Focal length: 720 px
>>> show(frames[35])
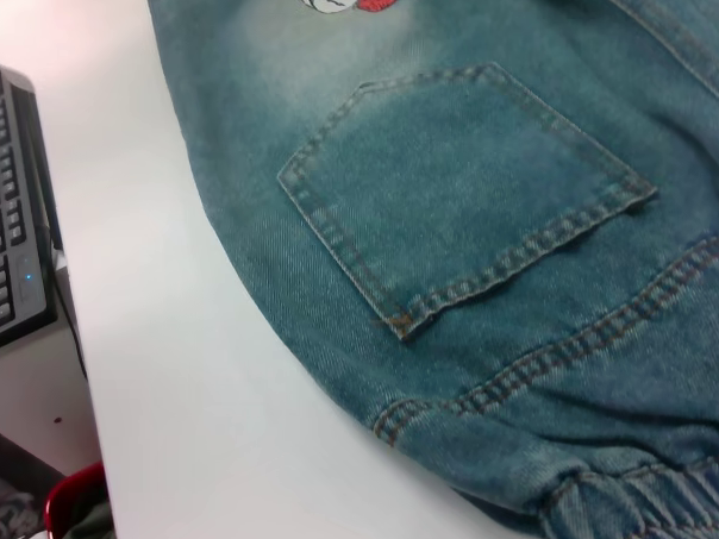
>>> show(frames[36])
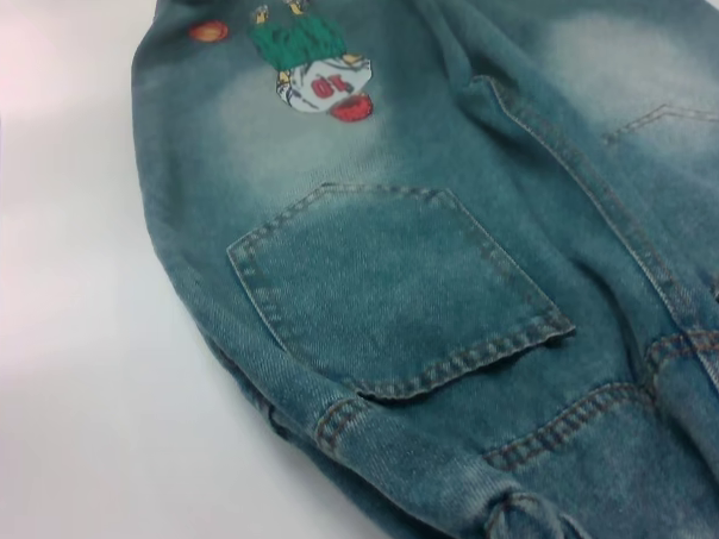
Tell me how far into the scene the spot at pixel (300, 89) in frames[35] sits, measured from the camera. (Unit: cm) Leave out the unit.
38.3
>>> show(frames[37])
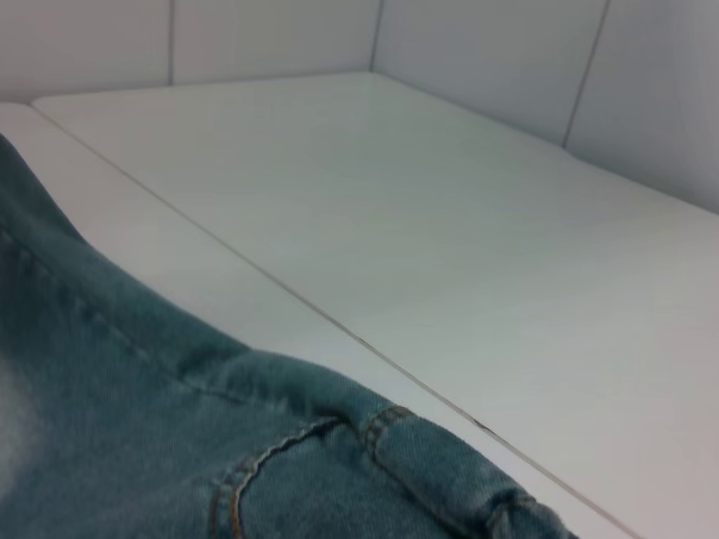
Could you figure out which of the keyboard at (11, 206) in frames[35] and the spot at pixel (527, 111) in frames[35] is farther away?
keyboard at (11, 206) in frames[35]
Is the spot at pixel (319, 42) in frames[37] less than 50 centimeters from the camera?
No
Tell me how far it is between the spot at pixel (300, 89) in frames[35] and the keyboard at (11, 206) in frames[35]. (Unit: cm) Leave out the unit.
40.5
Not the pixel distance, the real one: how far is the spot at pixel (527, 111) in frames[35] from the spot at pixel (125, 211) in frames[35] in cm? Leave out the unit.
20.3
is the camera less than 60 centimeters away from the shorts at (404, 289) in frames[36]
Yes
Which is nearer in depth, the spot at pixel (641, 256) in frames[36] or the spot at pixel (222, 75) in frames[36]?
spot at pixel (641, 256) in frames[36]
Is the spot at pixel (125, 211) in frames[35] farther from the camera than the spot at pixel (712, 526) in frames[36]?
Yes
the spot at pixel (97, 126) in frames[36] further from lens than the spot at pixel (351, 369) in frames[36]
Yes
